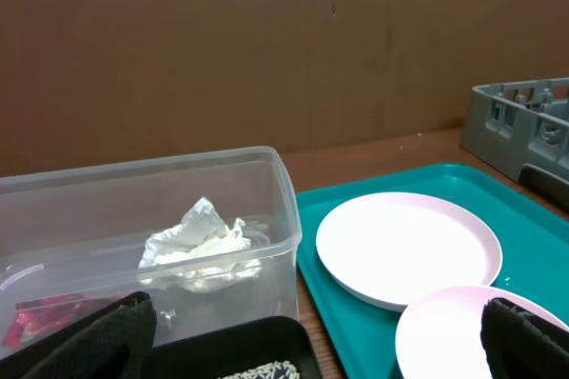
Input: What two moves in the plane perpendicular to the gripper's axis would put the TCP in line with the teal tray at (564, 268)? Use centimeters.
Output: 24.2 right / 14.5 down
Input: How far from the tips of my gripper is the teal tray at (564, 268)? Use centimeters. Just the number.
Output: 34.5
